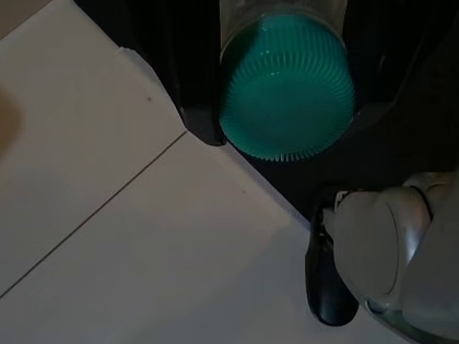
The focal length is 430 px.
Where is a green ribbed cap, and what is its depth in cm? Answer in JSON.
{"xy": [287, 104], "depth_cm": 7.9}
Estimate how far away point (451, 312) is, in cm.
20.4
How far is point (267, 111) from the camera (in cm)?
8.0
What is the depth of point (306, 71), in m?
0.076
